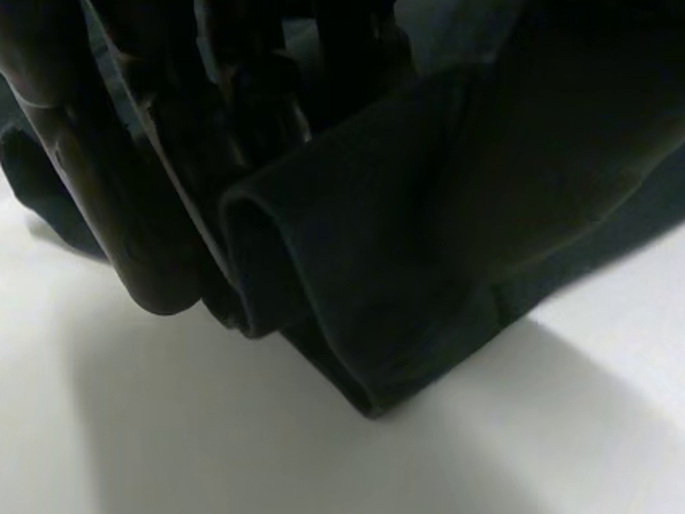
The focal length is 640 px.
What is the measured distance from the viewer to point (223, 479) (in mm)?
210

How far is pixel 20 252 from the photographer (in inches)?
12.69

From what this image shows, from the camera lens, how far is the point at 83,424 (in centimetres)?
23.9

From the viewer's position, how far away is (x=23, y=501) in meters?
0.220

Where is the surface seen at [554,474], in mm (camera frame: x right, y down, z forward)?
(65, 66, 190)

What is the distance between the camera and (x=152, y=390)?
24.3 centimetres

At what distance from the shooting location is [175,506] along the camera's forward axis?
205mm

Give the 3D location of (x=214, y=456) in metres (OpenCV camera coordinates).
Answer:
(-0.045, 0.070, 0.217)

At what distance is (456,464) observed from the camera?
0.198m

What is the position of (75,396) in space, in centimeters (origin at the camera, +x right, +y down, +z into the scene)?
(-10.8, 5.6, 25.0)

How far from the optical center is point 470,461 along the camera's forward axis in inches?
7.78

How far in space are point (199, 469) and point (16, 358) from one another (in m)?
0.114

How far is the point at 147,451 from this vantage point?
0.224m
